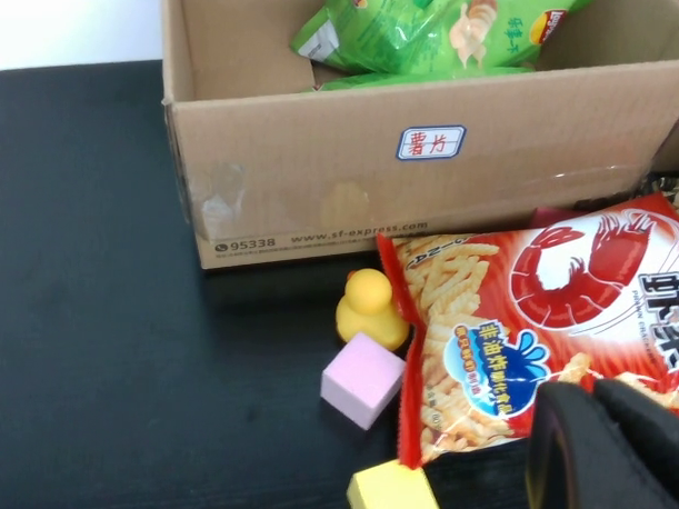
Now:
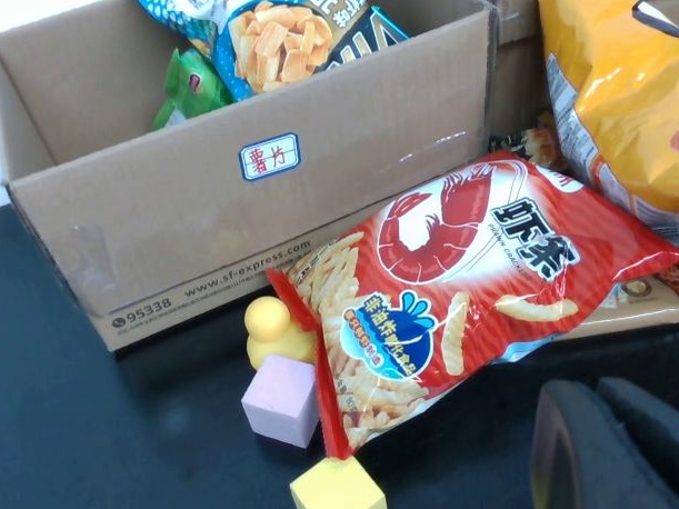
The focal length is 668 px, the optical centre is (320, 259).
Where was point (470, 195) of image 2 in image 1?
[624, 250]
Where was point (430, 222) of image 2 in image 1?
[574, 266]
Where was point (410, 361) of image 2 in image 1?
[508, 402]
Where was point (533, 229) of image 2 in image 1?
[674, 308]
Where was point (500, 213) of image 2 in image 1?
[647, 281]
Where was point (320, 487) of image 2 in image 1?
[383, 486]
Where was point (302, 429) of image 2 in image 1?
[372, 417]
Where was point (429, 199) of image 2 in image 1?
[580, 240]
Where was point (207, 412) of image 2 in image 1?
[284, 362]
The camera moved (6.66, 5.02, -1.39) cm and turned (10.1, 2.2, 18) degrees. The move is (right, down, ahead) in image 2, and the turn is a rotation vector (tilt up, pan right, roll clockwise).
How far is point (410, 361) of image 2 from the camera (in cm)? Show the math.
Match in image 1: (508, 402)
Lens distortion: small
With the camera's turn undone = (508, 402) rotated by (-10.1, -2.2, -18) degrees = (544, 462)
Disparity in x = 544 - 410 = 134 px
Pixels from centre = 544 - 320 = 224 px
Depth = (focal length × move right - pixels from centre × move ahead) / disparity = (668 × 6.66 - 224 × (-1.39)) / 134 = (4448.88 - (-311.36)) / 134 = 4760.24 / 134 = 35.5 cm
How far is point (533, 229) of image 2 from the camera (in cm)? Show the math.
Match in image 1: (674, 308)
Lens distortion: small
With the camera's turn undone = (674, 308) rotated by (-10.1, -2.2, -18) degrees = (663, 316)
Disparity in x = 663 - 533 = 130 px
Pixels from centre = 663 - 320 = 343 px
Depth = (focal length × move right - pixels from centre × move ahead) / disparity = (668 × 6.66 - 343 × (-1.39)) / 130 = (4448.88 - (-476.77)) / 130 = 4925.65 / 130 = 37.9 cm
